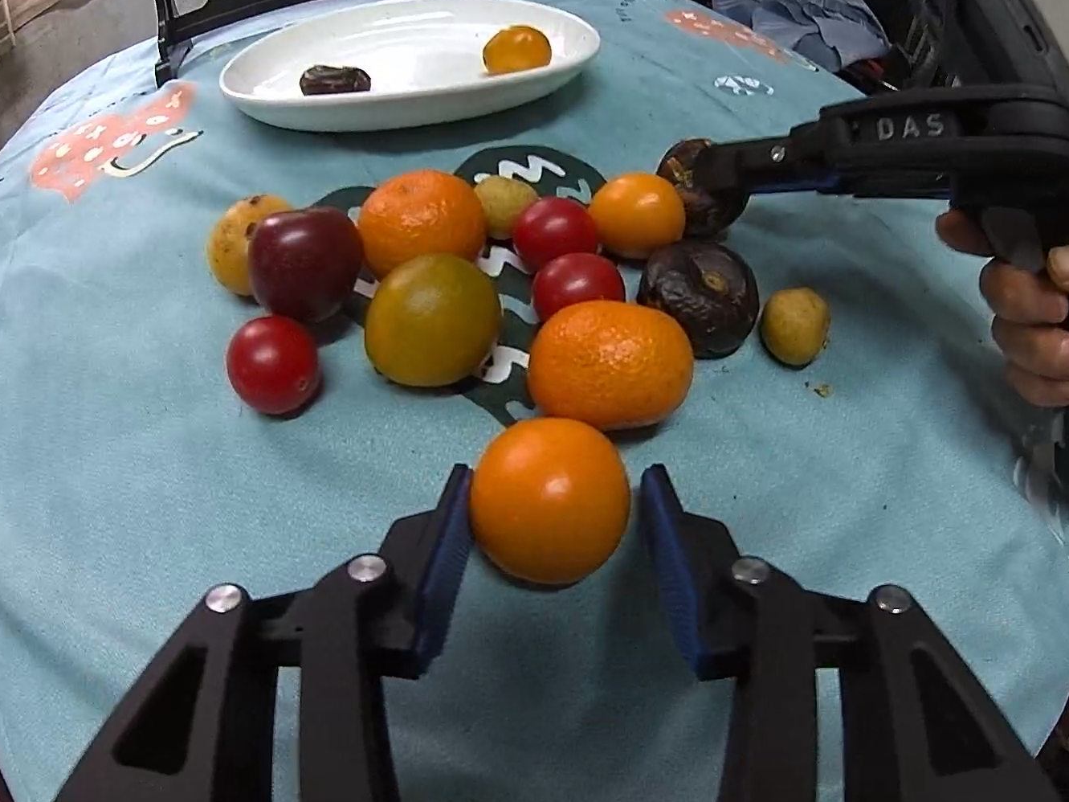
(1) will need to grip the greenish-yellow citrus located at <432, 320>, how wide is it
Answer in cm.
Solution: 4
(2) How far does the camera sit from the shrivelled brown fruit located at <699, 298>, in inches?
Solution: 6
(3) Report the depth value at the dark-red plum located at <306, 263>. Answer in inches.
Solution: 5
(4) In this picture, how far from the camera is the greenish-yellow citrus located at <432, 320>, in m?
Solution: 0.13
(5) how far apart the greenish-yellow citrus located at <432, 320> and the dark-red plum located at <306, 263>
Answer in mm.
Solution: 45
